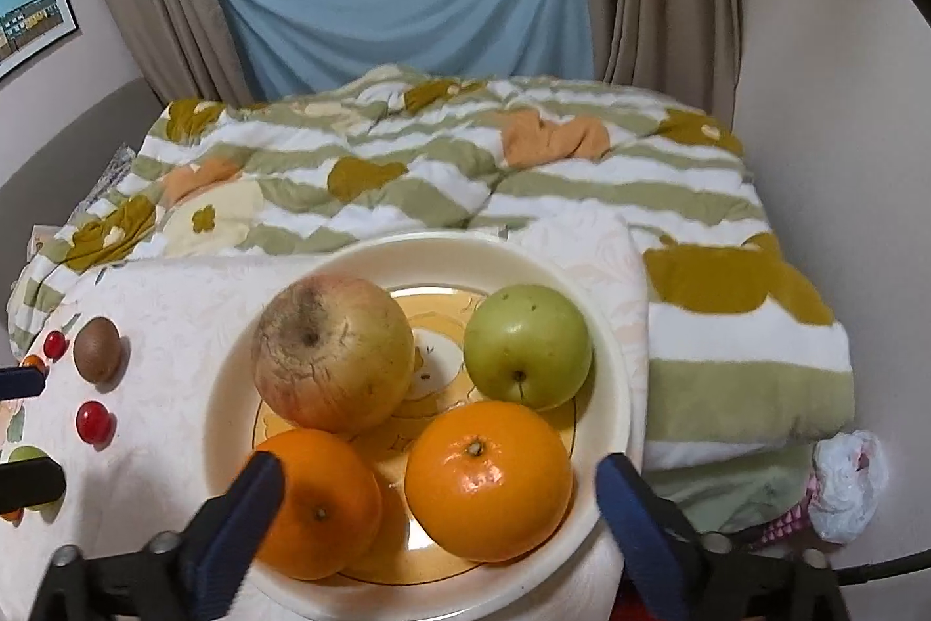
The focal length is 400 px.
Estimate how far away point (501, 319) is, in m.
0.158
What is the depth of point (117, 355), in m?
0.260
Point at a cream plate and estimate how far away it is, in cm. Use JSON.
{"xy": [408, 588], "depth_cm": 13.8}
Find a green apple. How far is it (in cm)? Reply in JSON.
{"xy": [528, 345], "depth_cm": 14.9}
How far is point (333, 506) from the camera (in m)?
0.127
